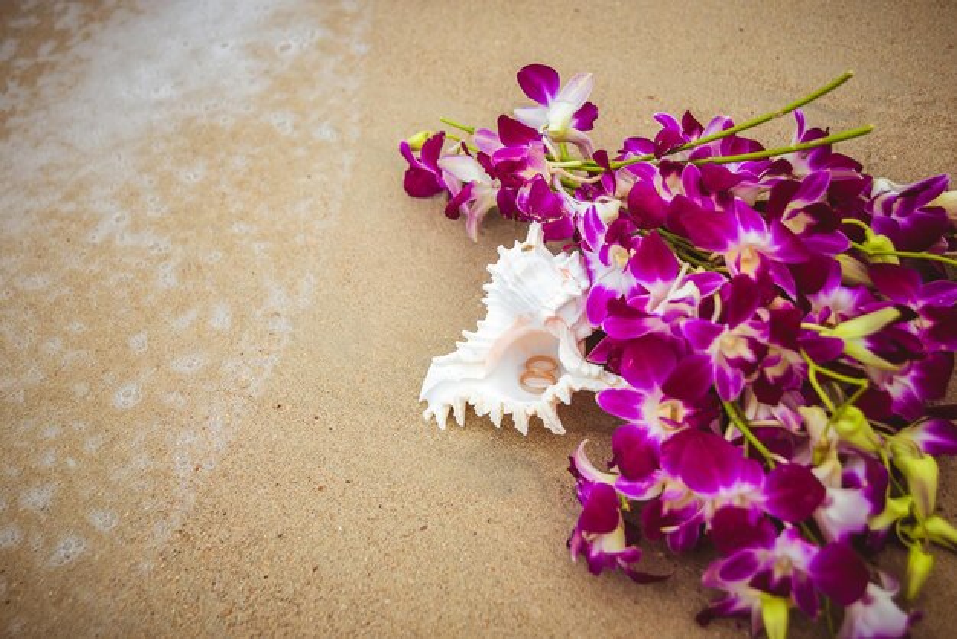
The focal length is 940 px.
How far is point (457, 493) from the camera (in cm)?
58.2
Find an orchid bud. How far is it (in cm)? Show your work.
Location: (918, 477)
Edge pixels: (905, 447), (931, 512)
Apparent span = √((931 − 905)² + (512 − 447)²) = 70 px
Real span ≈ 3.5 cm
Distance from the camera = focal length × real span / apparent span = 940 × 3.5 / 70 = 47.0 cm
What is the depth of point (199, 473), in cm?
61.4
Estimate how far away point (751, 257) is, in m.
0.489
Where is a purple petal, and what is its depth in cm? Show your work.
Location: (702, 460)
Edge pixels: (662, 447), (740, 473)
Apparent span = √((740 − 662)² + (473 − 447)²) = 82 px
Real span ≈ 4.1 cm
Distance from the camera = focal length × real span / apparent span = 940 × 4.1 / 82 = 47.0 cm
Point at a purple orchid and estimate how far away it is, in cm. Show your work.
Location: (558, 106)
Edge pixels: (523, 68), (593, 150)
Apparent span = √((593 − 523)² + (150 − 68)²) = 108 px
Real span ≈ 6.6 cm
Distance from the camera = focal length × real span / apparent span = 940 × 6.6 / 108 = 57.4 cm
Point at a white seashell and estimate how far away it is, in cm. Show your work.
Location: (520, 344)
Edge pixels: (460, 425), (575, 253)
Apparent span = √((575 − 460)² + (425 − 253)²) = 207 px
Real span ≈ 12.4 cm
Distance from the camera = focal length × real span / apparent span = 940 × 12.4 / 207 = 56.3 cm
